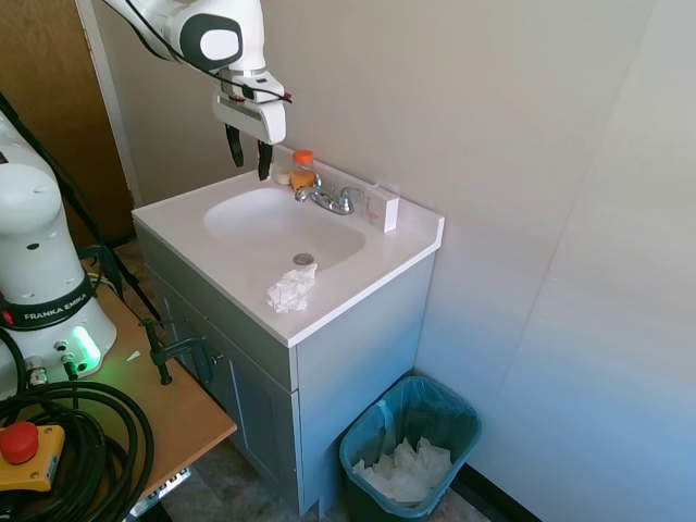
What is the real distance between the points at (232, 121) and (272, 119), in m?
0.13
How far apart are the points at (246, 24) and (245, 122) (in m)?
0.18
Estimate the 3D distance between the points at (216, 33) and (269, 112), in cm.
15.2
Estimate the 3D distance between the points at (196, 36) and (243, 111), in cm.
18.1
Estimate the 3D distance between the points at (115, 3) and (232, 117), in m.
0.26
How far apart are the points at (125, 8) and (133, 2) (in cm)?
1.5
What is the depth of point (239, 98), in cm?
81.9
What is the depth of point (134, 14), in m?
0.70
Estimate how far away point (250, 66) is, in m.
0.78
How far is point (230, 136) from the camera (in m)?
0.92
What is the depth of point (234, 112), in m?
0.86
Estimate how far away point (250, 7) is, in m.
0.73
